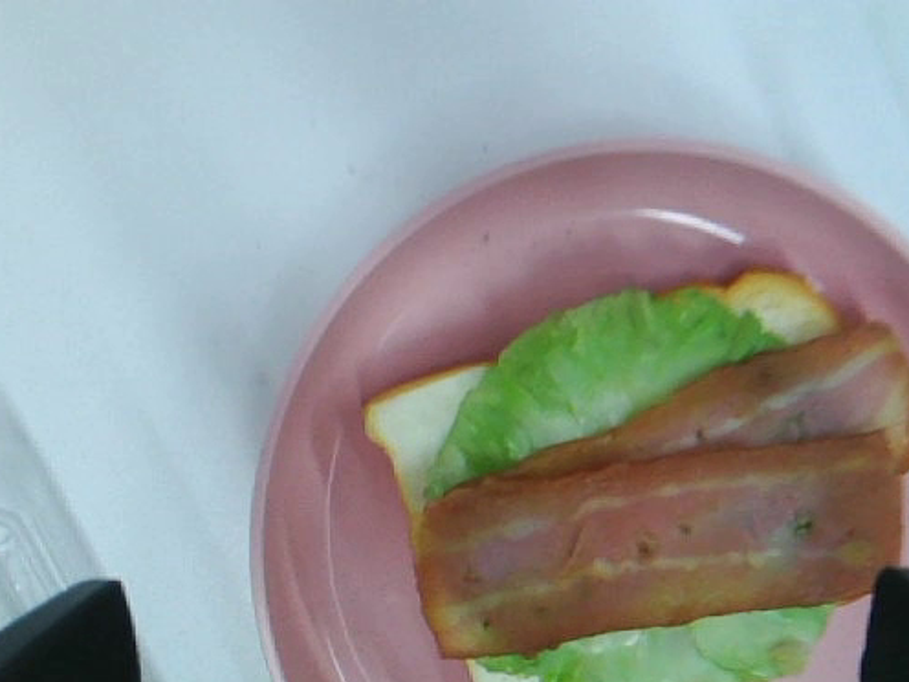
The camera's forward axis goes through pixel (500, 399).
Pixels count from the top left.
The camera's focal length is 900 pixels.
- Give three numbers, x, y, z, in cm: the position of the sandwich relative to the camera, with axes x right, y up, z backward.
= 3.8, -2.6, -23.6
- Camera-frame coordinates of the strip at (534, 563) (x right, y up, z backward), in cm?
= 0.9, -4.2, -23.3
- Report x, y, z in cm for the bread slice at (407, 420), relative to the camera, with axes x right, y up, z backward.
= -2.4, -0.6, -23.8
- What translation vector, in cm, points from the camera to the lettuce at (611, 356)? Axes: x right, y up, z backward.
= 2.9, 1.1, -23.7
